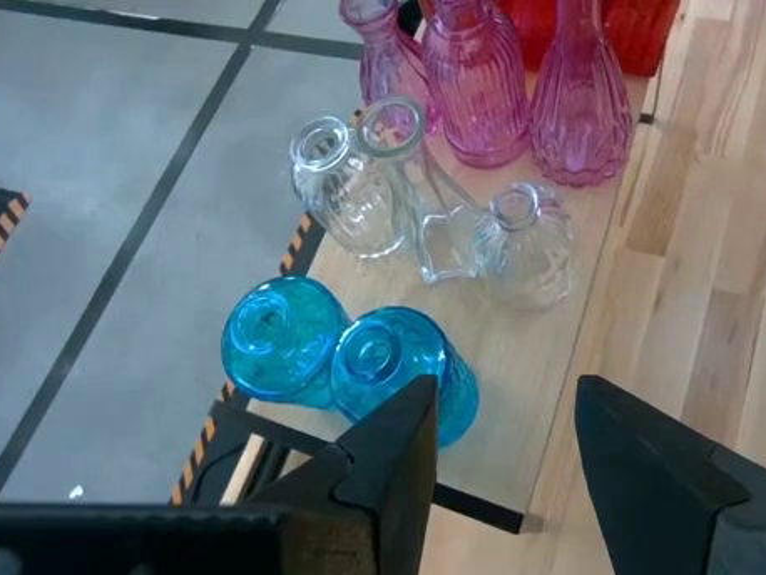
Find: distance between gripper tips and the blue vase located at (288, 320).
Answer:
196 mm
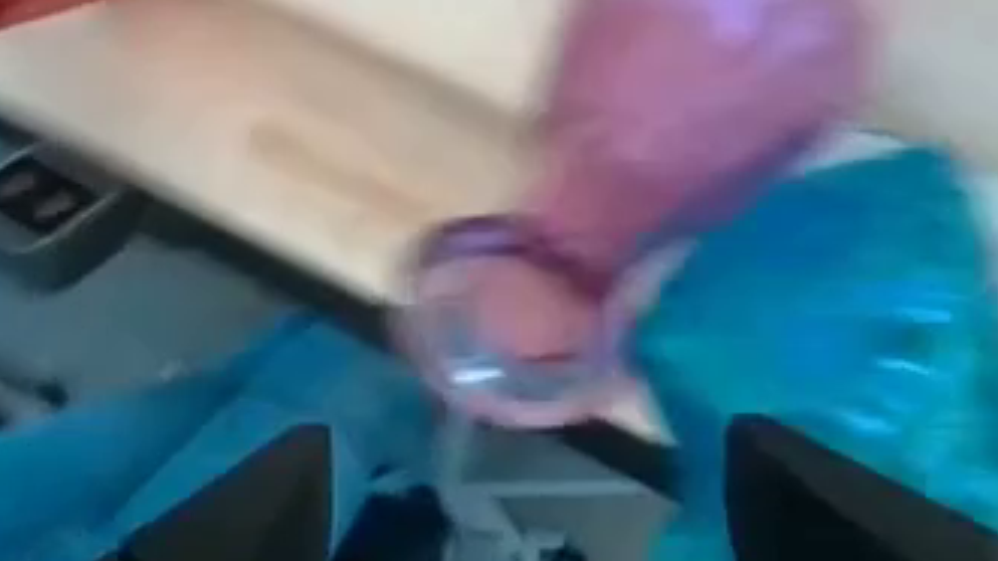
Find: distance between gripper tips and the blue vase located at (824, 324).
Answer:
94 mm
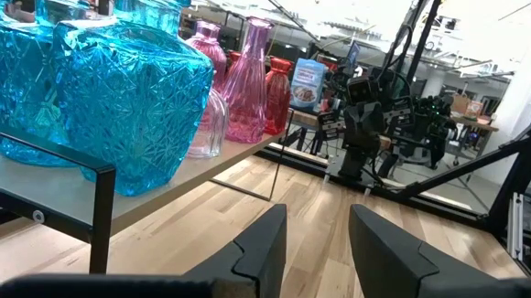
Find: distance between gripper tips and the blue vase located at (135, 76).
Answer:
122 mm
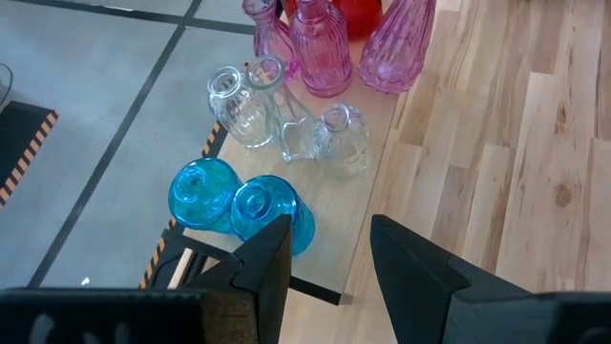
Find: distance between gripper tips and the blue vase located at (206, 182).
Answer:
196 mm
